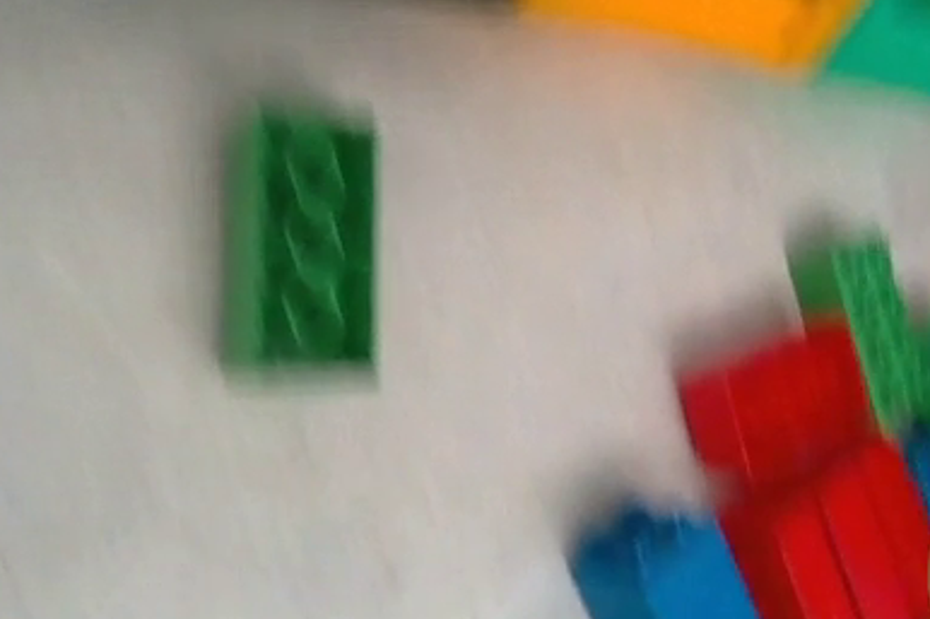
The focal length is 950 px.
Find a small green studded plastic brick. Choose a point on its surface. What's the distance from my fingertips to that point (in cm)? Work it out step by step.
Where the fingertips would meet: pixel (459, 539), depth ≈ 9.3 cm
Small green studded plastic brick: pixel (302, 167), depth ≈ 22.7 cm
Forward = object depth - fingertip depth = 22.7 - 9.3 = 13.4 cm
Right of the fingertips ≈ -3.6 cm
Down from the fingertips ≈ -3.8 cm
Straight-line distance = √(forward² + right² + down²) = √(13.4² + (-3.6)² + (-3.8)²) = 14.4 cm
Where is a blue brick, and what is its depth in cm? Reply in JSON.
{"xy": [666, 598], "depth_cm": 25.1}
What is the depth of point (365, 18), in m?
0.26
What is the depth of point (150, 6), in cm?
23.2
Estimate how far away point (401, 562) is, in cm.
24.3
